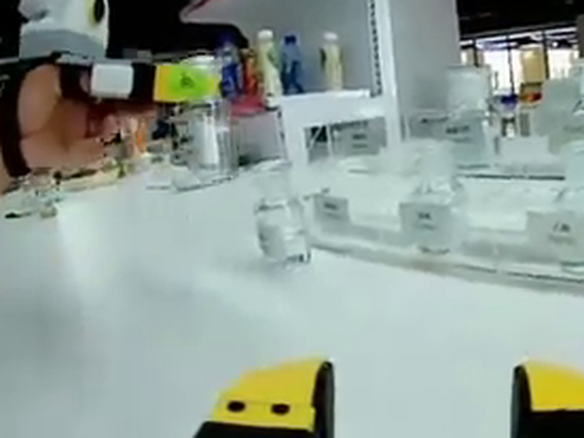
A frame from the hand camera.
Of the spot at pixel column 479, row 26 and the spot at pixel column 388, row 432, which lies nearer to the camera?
the spot at pixel column 388, row 432
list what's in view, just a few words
clear containers, white labels, white table, hand, shelf with colourful bottles, yellow gripper fingers
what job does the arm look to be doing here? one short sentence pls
It seems to be handling or sorting small clear containers on a white table.
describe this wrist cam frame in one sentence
A blurry view over a white tabletop with clear glass-like containers, some with white labels, a hand at the upper left, colourful bottles on a shelf behind, and yellow and black gripper fingers at the bottom.
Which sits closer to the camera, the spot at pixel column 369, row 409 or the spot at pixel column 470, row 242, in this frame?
the spot at pixel column 369, row 409
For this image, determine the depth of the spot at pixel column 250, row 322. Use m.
approx. 0.304 m
